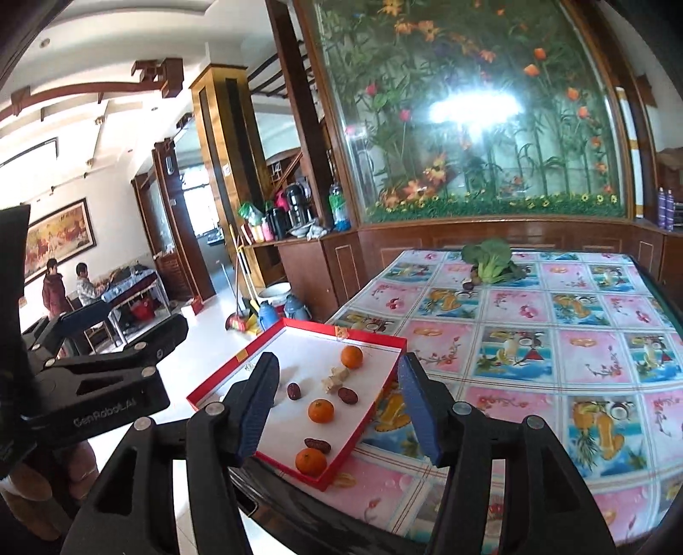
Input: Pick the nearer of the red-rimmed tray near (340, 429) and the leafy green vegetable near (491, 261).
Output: the red-rimmed tray
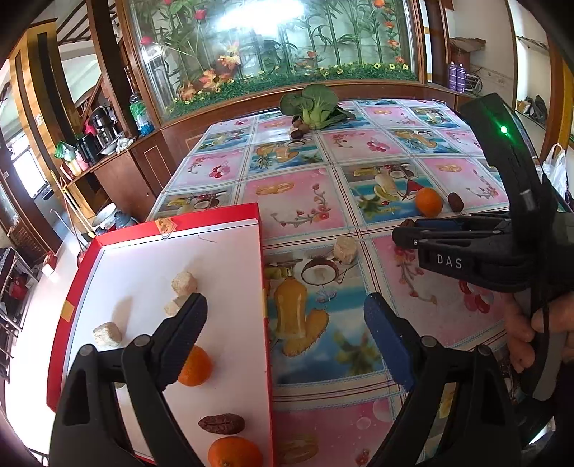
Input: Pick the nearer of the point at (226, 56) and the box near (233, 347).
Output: the box near (233, 347)
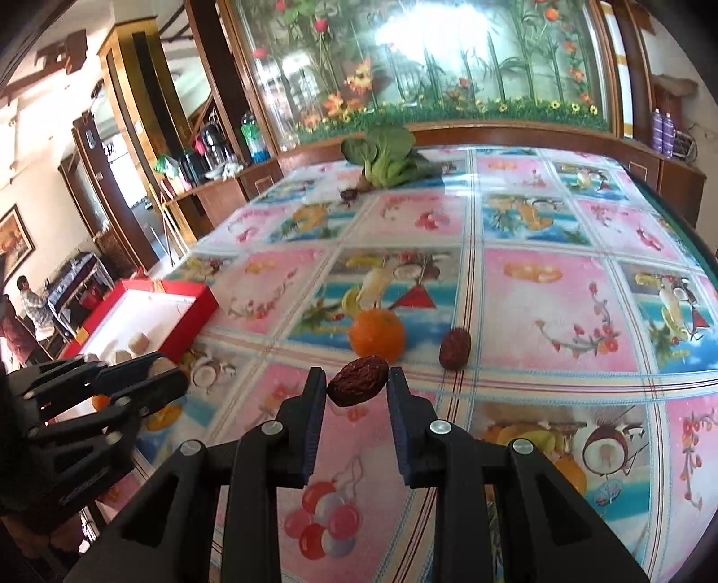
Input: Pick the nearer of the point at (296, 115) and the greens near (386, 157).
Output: the greens near (386, 157)
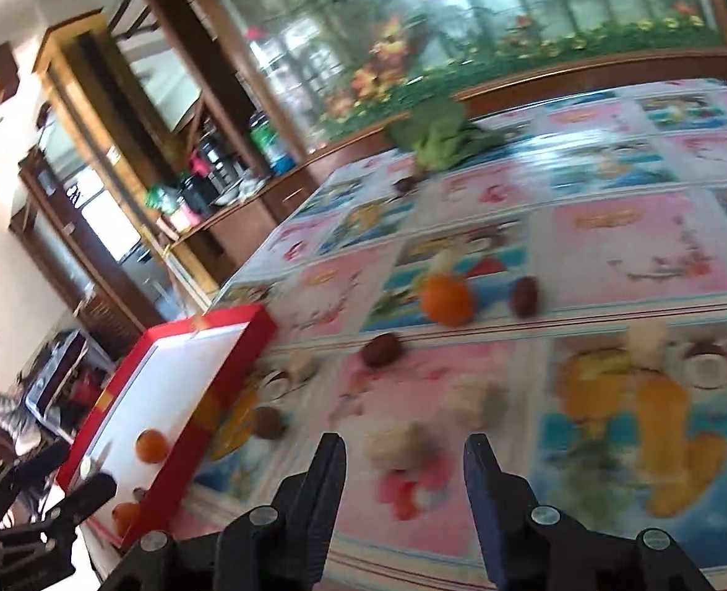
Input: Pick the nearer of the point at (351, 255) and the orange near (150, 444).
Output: the orange near (150, 444)
